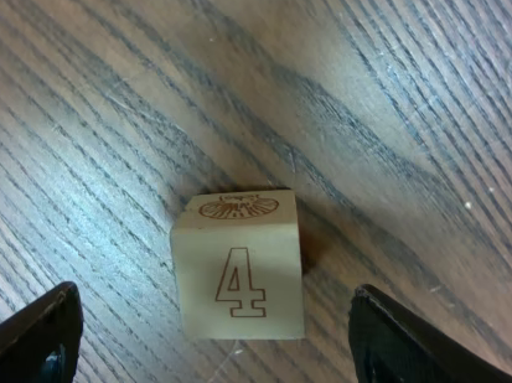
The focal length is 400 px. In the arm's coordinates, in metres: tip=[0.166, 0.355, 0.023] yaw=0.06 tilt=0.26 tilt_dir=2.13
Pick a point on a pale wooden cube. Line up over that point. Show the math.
Pale wooden cube: pixel (234, 234)
Spot straight below the gripper: (212, 304)
Offset right in the image ≈ 0.005 m
Offset up in the image ≈ 0.018 m
Image right, in the arm's axes = (cos(yaw), sin(yaw)) = (cos(0.06), sin(0.06)) = (0.998, 0.060)
Image up, in the arm's axes = (-sin(yaw), cos(yaw)) = (-0.060, 0.998)
Move = offset right · image right + offset up · image up = 0.005 · (0.998, 0.060) + 0.018 · (-0.060, 0.998) = (0.004, 0.018) m
Target = tip + move = (0.166, 0.355) + (0.004, 0.018) = (0.170, 0.373) m
Length of the move = √(0.004² + 0.018²) = 0.018 m
Lined up before the move (within 0.02 m)? 0.018 < 0.02, so yes
